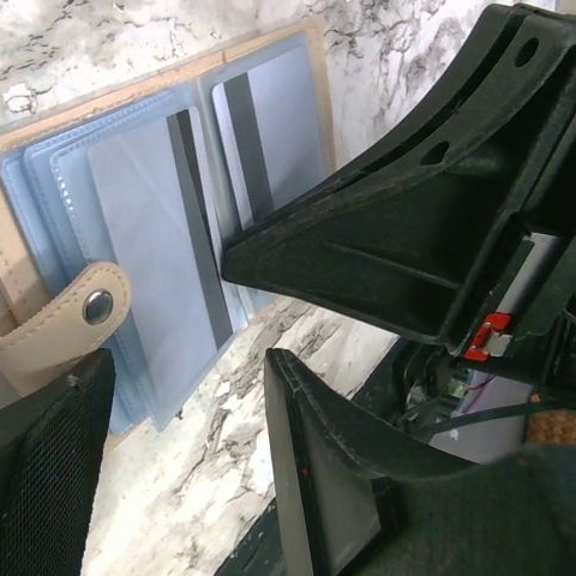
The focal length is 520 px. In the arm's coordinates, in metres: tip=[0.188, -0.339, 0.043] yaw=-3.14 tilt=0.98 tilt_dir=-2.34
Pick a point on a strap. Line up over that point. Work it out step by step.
Strap: pixel (37, 348)
Spot straight below the gripper: (136, 341)
Gap right in the picture ≈ -0.039 m
Gap up in the picture ≈ 0.010 m
Picture right, in the arm's axes = (cos(yaw), sin(yaw)) = (cos(-3.14), sin(-3.14)) = (-1.000, -0.002)
Picture up, in the arm's axes = (-sin(yaw), cos(yaw)) = (0.002, -1.000)
Move = gap right · picture right + gap up · picture up = -0.039 · (-1.000, -0.002) + 0.010 · (0.002, -1.000) = (0.039, -0.010) m
Target = tip + move = (0.188, -0.339) + (0.039, -0.010) = (0.227, -0.349) m
Length of the move = √(0.039² + (-0.010)²) = 0.040 m
Already lined up (within 0.02 m)? 0.040 ≥ 0.02, so no
